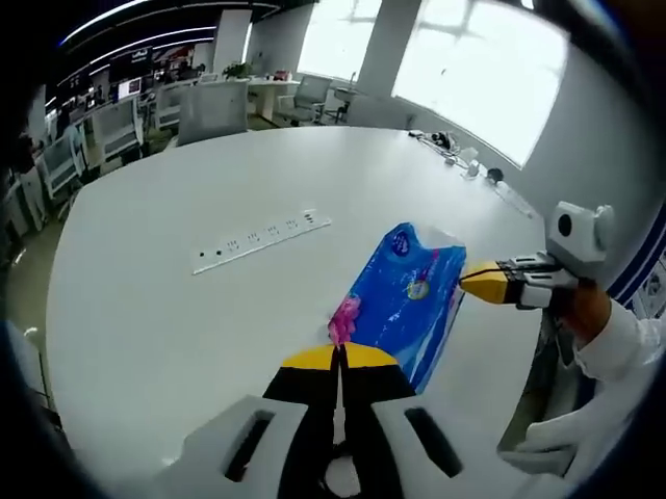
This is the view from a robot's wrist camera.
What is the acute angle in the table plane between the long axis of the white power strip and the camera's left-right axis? 38°.
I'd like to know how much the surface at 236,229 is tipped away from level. 0°.
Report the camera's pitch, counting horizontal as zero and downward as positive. 46°.
